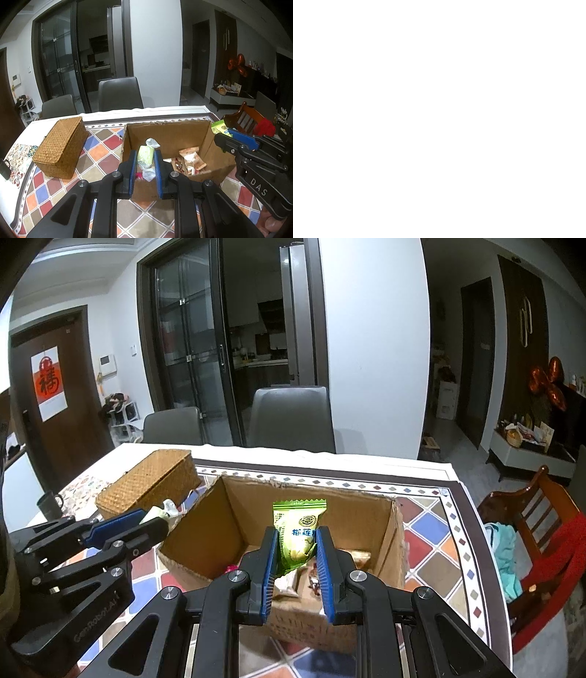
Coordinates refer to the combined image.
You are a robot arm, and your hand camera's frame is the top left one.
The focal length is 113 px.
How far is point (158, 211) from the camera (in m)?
0.222
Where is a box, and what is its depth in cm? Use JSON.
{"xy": [170, 135], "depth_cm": 29.6}
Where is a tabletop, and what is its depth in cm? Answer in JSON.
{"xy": [102, 165], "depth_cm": 34.7}
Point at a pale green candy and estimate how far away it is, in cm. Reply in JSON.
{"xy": [146, 158], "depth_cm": 11.5}
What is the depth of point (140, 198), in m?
0.219
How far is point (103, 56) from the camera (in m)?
2.909
